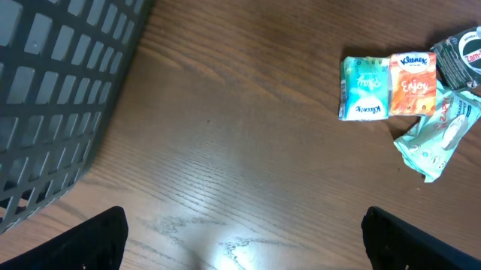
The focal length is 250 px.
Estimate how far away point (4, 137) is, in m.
0.162
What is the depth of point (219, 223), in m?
0.338
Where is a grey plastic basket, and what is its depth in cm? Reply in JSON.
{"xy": [69, 40], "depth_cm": 18.4}
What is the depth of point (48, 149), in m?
0.215
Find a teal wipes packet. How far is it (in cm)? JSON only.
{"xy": [428, 143], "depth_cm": 28.2}
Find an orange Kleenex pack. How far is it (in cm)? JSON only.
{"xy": [411, 64], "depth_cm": 28.0}
